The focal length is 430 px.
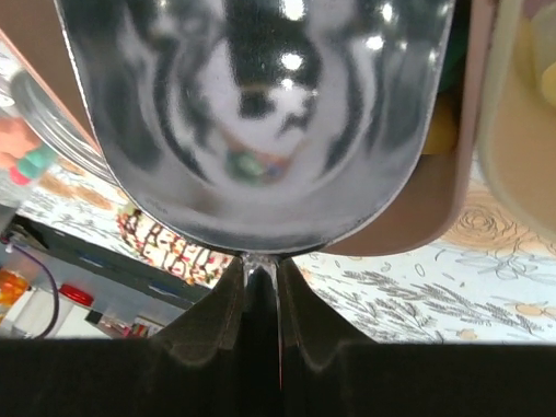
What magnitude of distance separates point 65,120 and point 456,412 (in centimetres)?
22.6

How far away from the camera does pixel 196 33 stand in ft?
0.258

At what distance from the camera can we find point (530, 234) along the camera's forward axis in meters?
0.164

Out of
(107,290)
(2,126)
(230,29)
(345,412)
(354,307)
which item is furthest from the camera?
(107,290)

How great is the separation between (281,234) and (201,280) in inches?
6.63

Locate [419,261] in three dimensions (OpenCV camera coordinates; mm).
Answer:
(69, 26, 211)

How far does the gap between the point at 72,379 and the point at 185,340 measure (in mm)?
46

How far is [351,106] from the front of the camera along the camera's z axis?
8.5 cm

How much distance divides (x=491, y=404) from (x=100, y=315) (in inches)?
38.50

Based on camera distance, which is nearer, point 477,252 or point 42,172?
point 477,252

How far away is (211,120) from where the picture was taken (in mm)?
88

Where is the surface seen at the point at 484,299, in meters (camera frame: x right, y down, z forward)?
(0.105, 0.046, 0.221)

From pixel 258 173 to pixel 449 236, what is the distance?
0.397 feet

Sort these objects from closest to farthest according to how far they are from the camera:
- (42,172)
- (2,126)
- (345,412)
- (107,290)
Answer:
(345,412), (2,126), (42,172), (107,290)

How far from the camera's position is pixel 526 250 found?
172 mm

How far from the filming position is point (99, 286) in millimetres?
617

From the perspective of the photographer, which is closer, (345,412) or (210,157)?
(345,412)

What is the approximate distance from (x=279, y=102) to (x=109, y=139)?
38mm

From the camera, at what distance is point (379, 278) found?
0.245m

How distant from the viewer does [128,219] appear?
23.5 centimetres

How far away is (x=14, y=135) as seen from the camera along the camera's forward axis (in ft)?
0.716

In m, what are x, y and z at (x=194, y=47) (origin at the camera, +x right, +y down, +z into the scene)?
(-0.016, -0.030, 0.080)

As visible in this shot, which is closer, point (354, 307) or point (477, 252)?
point (477, 252)
